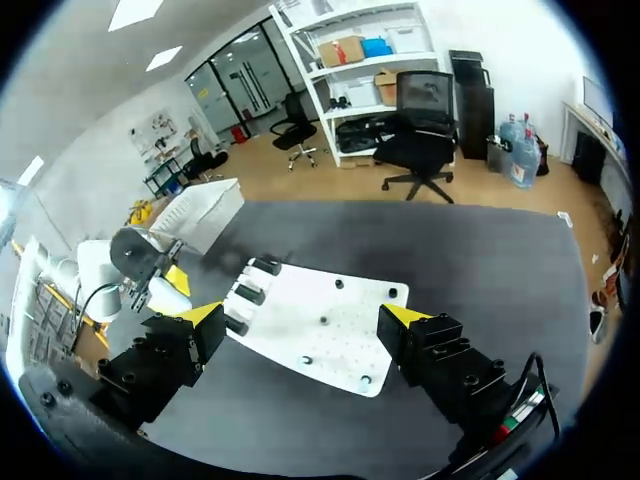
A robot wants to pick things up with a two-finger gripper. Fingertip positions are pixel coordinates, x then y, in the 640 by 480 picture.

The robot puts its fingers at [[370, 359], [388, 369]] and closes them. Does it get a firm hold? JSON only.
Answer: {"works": false, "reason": "misses"}

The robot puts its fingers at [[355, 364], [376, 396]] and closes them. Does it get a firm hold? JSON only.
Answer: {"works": true}

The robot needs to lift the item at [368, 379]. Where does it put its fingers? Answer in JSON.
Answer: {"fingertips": [[357, 389], [375, 369]]}

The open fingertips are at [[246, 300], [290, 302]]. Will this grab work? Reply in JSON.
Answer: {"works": false, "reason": "finger_hits_object"}

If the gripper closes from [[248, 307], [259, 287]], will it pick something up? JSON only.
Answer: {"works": true}

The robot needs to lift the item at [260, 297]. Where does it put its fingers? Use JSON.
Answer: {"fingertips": [[248, 309], [256, 285]]}

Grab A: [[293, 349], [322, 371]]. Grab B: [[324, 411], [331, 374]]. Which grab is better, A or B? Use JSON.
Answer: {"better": "A", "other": "misses"}

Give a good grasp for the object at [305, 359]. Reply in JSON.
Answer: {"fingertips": [[306, 349], [306, 372]]}

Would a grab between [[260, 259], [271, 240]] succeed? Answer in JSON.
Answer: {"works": false, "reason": "misses"}

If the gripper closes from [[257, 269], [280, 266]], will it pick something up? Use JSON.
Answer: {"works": false, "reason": "too_narrow"}

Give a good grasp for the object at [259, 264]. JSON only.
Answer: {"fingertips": [[262, 277], [274, 258]]}

